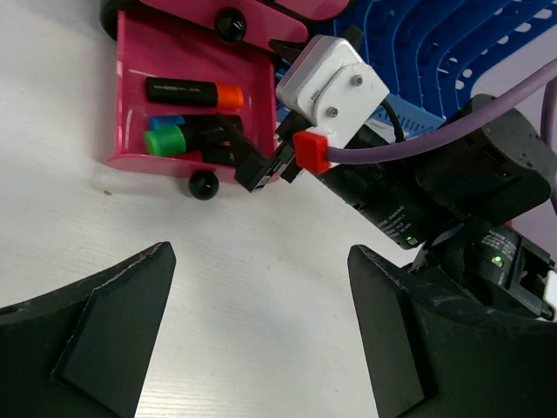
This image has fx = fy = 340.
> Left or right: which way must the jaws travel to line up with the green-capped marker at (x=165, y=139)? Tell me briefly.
The green-capped marker at (x=165, y=139)? left.
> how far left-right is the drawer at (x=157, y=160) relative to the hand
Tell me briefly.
That's 0.097 m left.
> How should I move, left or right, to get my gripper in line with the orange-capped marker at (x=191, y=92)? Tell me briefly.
Easy: left.
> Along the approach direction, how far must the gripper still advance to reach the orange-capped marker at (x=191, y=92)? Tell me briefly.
It's 0.235 m.
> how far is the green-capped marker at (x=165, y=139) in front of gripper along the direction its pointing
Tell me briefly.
0.164 m.
